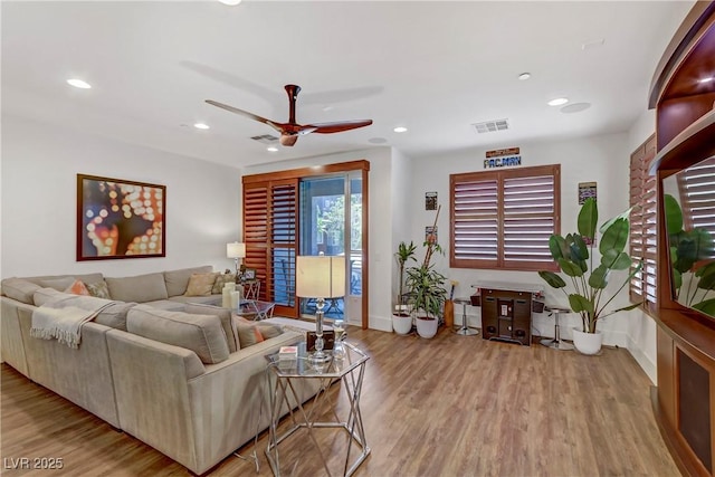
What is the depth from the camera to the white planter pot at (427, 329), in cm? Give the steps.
Edge pixels: (415, 324), (438, 324)
Physical size across the line of sight ≈ 31.8 cm
Size in the image = 438 - 415 = 23 px
Focal length ≈ 330 px
Distance from the camera = focal length * physical size / size in the image = 330 * 31.8 / 23 = 456.3 cm
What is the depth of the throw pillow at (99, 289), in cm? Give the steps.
Edge pixels: (85, 283), (110, 298)
Physical size across the line of sight ≈ 35.7 cm
Size in the image = sqrt((110 - 85)^2 + (298 - 283)^2) = 29 px
Distance from the camera = focal length * physical size / size in the image = 330 * 35.7 / 29 = 406.2 cm
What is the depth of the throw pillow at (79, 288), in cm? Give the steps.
Edge pixels: (66, 289), (89, 293)
Physical size across the line of sight ≈ 26.5 cm
Size in the image = sqrt((89 - 66)^2 + (293 - 289)^2) = 23 px
Distance from the camera = focal length * physical size / size in the image = 330 * 26.5 / 23 = 380.2 cm
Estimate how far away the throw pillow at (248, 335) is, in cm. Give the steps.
Edge pixels: (238, 317), (244, 348)
Physical size across the line of sight ≈ 23.1 cm
Size in the image = sqrt((244 - 238)^2 + (348 - 317)^2) = 32 px
Distance from the camera = focal length * physical size / size in the image = 330 * 23.1 / 32 = 238.2 cm
